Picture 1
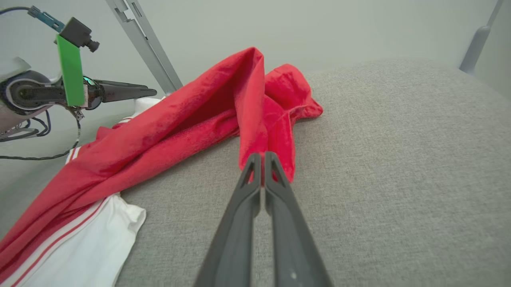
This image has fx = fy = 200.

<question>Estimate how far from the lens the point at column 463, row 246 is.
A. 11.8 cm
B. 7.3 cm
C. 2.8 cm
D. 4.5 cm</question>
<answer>A</answer>
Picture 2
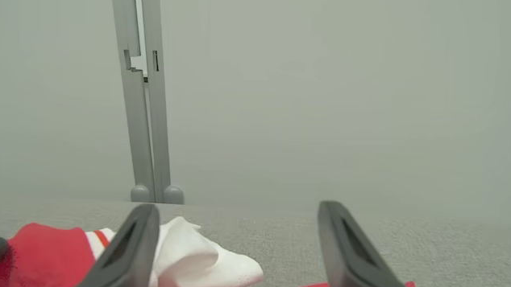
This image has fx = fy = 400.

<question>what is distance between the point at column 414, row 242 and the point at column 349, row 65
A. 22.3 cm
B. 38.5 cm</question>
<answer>B</answer>
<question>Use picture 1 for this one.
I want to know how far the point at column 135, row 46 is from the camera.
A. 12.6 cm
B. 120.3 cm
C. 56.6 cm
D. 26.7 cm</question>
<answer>C</answer>
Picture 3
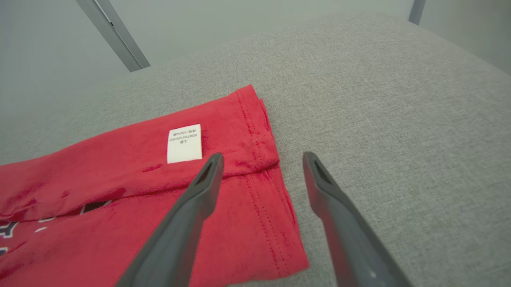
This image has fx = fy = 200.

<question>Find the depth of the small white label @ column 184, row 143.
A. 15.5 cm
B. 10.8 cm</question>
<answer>A</answer>
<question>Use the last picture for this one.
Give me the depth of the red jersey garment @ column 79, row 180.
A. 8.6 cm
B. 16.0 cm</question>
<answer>B</answer>
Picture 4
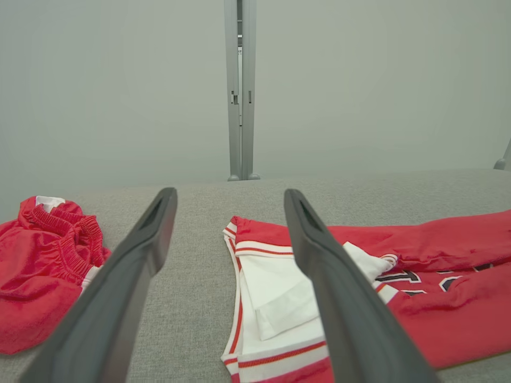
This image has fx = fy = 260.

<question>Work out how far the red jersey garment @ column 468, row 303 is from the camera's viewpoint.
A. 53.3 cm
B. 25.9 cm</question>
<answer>B</answer>
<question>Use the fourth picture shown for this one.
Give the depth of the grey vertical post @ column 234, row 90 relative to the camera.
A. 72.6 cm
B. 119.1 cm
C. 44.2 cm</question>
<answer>A</answer>
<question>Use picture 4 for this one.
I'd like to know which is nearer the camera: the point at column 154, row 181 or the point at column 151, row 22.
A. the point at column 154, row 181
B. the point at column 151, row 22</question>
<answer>B</answer>
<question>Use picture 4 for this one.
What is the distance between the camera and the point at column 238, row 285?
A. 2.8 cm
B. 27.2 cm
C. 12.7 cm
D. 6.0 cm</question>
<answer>B</answer>
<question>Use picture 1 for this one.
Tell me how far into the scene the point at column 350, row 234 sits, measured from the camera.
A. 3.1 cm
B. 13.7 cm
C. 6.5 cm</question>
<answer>B</answer>
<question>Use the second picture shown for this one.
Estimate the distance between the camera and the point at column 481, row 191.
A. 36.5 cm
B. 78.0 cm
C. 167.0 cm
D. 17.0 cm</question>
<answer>B</answer>
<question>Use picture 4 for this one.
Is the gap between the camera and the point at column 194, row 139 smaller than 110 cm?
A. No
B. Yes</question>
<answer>B</answer>
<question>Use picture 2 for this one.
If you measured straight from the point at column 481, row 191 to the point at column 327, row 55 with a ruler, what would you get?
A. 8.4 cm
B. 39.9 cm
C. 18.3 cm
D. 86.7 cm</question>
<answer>B</answer>
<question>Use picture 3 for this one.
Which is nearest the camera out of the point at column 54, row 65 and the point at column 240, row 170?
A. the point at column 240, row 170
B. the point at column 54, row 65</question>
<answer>A</answer>
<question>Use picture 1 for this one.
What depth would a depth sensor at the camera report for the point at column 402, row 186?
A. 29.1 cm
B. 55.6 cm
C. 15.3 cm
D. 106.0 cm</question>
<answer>C</answer>
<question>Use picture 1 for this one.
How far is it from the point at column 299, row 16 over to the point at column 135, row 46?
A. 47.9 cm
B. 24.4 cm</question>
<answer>A</answer>
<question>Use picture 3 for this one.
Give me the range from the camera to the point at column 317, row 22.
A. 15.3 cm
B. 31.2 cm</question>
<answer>B</answer>
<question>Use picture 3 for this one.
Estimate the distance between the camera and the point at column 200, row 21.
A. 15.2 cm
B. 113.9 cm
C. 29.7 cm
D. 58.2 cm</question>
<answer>D</answer>
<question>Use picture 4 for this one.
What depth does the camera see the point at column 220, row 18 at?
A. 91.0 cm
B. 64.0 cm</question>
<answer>B</answer>
